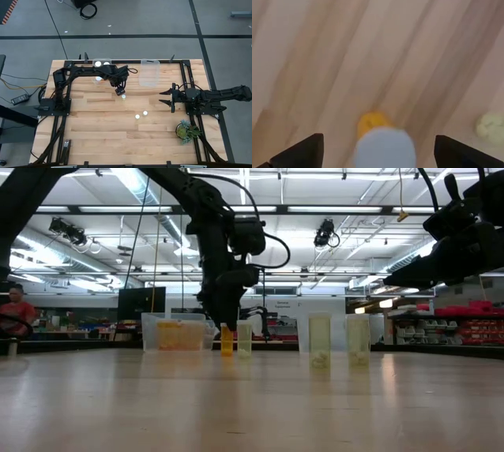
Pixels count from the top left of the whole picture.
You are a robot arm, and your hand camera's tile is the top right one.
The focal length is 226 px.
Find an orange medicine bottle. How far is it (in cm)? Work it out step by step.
Position in the image: (383, 157)
Edges: (355, 147), (415, 154)
Size in the image = sqrt((415 - 355)^2 + (154 - 147)^2) = 60 px
True size: about 2.6 cm
Distance from the camera = focal length * true size / size in the image = 226 * 2.6 / 60 = 9.8 cm
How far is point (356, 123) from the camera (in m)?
0.152
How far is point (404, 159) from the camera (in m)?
0.095
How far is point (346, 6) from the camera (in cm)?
14.1
